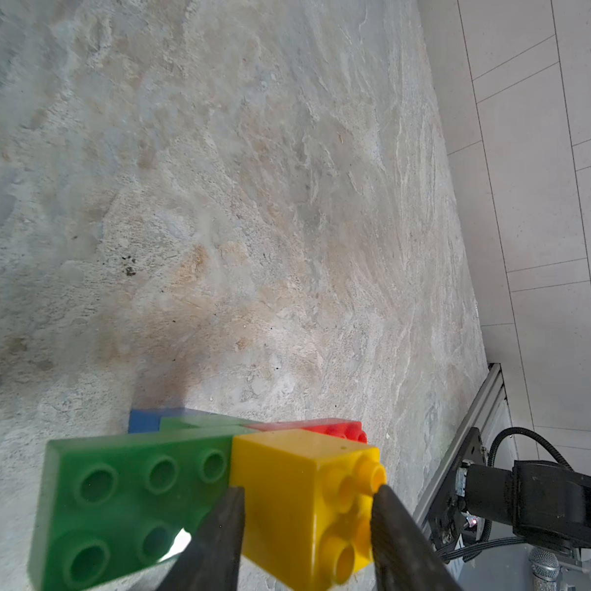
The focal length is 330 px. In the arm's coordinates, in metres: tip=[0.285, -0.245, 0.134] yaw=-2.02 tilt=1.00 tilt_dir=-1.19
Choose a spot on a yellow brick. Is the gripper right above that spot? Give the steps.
Yellow brick: at (299, 480)
Spot straight below the gripper: (307, 497)
Gap right in the picture ≈ -0.011 m
Gap up in the picture ≈ 0.007 m
Picture right, in the arm's axes = (cos(yaw), sin(yaw)) = (cos(-2.02), sin(-2.02)) = (-0.434, -0.901)
Picture up, in the arm's axes = (-sin(yaw), cos(yaw)) = (0.901, -0.434)
Move = gap right * picture right + gap up * picture up = -0.011 * (-0.434, -0.901) + 0.007 * (0.901, -0.434) = (0.011, 0.007) m
Target = tip + move = (0.285, -0.245) + (0.011, 0.007) = (0.296, -0.238) m
Length of the move = sqrt(0.011^2 + 0.007^2) = 0.013 m
Lined up (within 0.02 m)? 0.013 < 0.02, so yes
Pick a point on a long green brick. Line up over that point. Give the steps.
Long green brick: at (125, 492)
Spot straight below the gripper: (307, 497)
Gap right in the picture ≈ -0.042 m
Gap up in the picture ≈ 0.006 m
Picture right, in the arm's axes = (cos(yaw), sin(yaw)) = (cos(-2.02), sin(-2.02)) = (-0.434, -0.901)
Picture up, in the arm's axes = (-sin(yaw), cos(yaw)) = (0.901, -0.434)
Move = gap right * picture right + gap up * picture up = -0.042 * (-0.434, -0.901) + 0.006 * (0.901, -0.434) = (0.024, 0.035) m
Target = tip + move = (0.285, -0.245) + (0.024, 0.035) = (0.309, -0.210) m
Length of the move = sqrt(0.024^2 + 0.035^2) = 0.042 m
Lined up already (within 0.02 m)? 0.042 >= 0.02, so no
